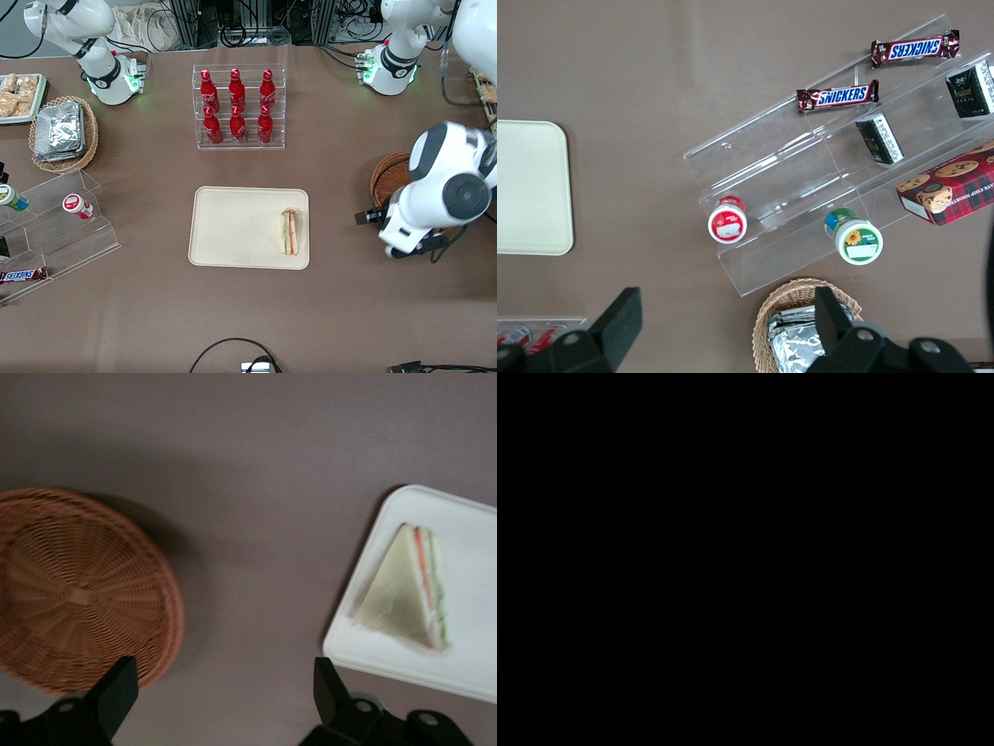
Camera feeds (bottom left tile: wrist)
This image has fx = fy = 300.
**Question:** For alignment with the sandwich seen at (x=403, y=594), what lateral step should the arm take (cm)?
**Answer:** Estimate: 22.3 cm to the right.

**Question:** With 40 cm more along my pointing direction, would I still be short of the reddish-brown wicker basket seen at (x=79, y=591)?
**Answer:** no

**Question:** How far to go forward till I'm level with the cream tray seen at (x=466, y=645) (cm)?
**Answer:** It's 25.7 cm.

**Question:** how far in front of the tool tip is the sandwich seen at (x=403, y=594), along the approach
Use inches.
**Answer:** 9.5 in or so.

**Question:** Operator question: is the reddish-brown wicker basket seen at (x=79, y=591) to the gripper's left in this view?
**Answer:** yes

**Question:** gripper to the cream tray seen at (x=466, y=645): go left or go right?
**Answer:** I'd say right.

